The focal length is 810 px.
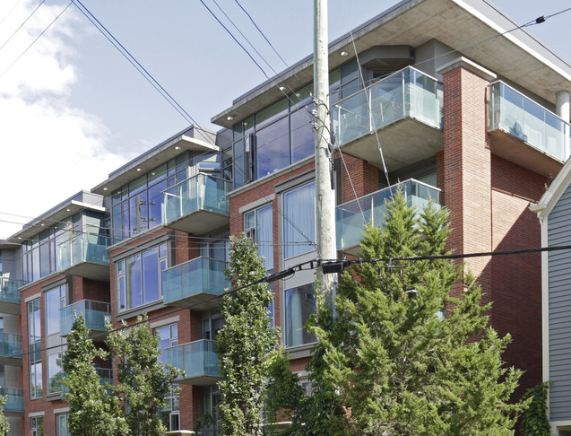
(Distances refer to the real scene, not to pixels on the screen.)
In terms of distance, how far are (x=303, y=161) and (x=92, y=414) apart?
10.3 metres

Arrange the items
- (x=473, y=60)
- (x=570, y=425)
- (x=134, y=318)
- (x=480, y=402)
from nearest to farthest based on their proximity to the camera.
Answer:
(x=480, y=402) < (x=570, y=425) < (x=473, y=60) < (x=134, y=318)

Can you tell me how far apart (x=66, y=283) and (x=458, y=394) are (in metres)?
30.4

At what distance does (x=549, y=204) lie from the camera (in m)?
20.8

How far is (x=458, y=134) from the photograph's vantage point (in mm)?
22402

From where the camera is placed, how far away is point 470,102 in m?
22.7

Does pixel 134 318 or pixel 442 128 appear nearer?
pixel 442 128

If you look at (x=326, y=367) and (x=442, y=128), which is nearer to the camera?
(x=326, y=367)

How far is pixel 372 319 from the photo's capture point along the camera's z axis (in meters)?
15.8

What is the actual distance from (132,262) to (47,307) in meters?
9.70

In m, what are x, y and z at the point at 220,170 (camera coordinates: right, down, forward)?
(-2.56, -1.87, 32.09)

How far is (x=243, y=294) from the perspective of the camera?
2040cm

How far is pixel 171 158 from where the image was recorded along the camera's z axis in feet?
114

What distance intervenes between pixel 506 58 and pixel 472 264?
7089 mm

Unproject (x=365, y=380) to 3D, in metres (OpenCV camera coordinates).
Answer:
(1.48, 3.02, 14.98)

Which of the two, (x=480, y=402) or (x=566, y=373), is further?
(x=566, y=373)

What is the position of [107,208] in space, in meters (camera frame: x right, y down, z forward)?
(-8.91, -0.46, 40.97)

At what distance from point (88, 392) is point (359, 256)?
1128cm

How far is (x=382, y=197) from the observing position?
22.3 meters

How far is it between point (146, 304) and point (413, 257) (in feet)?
68.9

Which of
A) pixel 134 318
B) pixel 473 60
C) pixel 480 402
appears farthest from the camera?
pixel 134 318

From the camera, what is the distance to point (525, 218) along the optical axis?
969 inches

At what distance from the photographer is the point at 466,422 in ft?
48.9
